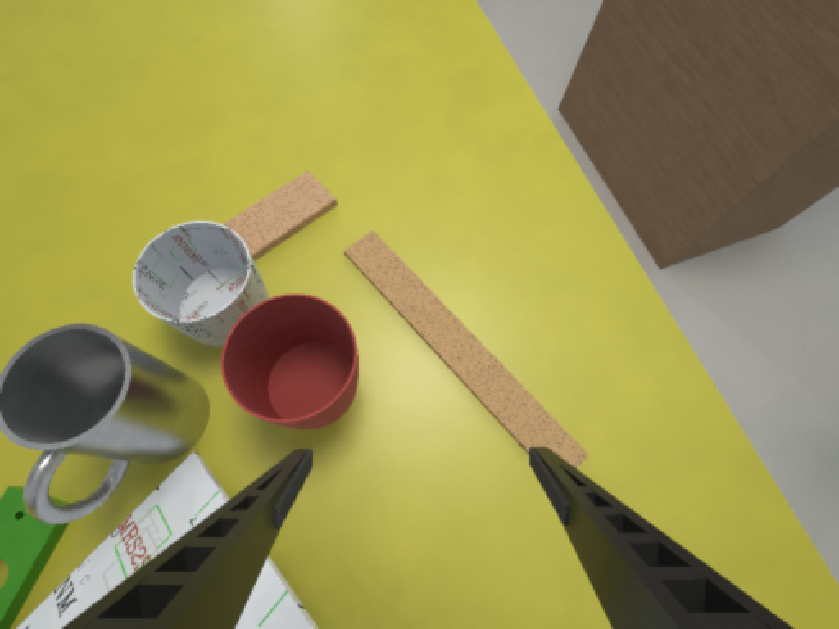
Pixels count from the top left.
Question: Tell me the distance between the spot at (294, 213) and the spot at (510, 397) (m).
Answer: 0.235 metres

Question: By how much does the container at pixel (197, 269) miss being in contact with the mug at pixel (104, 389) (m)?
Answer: 0.023 metres

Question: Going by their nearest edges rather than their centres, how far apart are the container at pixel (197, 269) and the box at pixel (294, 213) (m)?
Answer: 0.009 metres

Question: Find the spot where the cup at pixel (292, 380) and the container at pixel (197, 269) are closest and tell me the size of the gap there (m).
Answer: 0.022 metres

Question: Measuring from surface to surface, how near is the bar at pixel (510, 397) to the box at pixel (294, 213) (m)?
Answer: 0.043 metres

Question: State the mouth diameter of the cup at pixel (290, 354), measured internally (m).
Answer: 0.076 metres

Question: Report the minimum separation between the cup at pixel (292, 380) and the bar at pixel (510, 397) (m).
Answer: 0.053 metres

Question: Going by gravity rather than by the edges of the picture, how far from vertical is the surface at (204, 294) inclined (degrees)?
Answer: 90 deg

